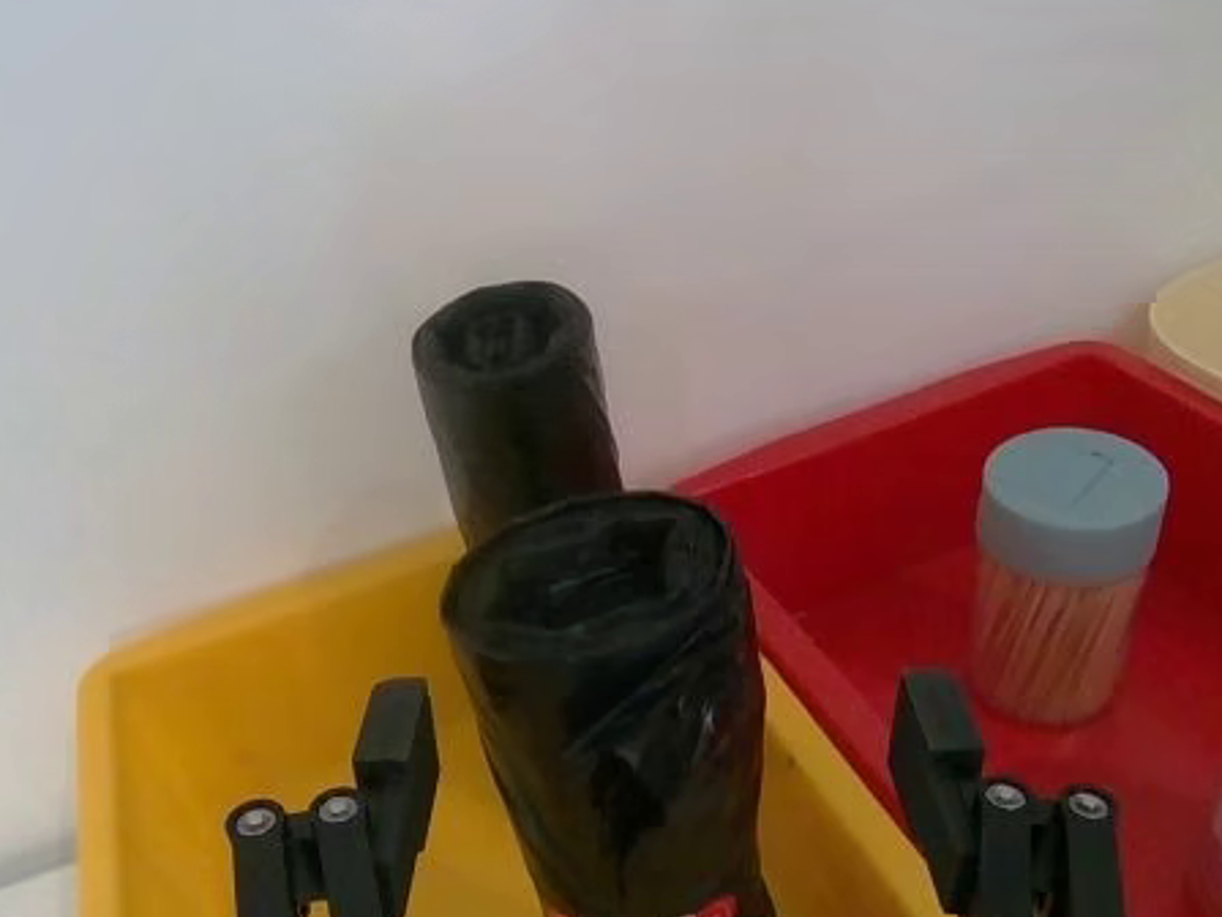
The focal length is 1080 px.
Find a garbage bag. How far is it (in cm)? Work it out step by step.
Position in the image: (598, 623)
Edge pixels: (483, 742), (761, 702)
Size in the image = √((761 - 483)² + (742 - 702)²) = 281 px
Actual size ≈ 4.5 cm
Distance = focal length × actual size / size in the image = 1080 × 4.5 / 281 = 17.3 cm
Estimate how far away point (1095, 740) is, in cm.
34.4
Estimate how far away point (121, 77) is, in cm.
23.6
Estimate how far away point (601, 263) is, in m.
0.307
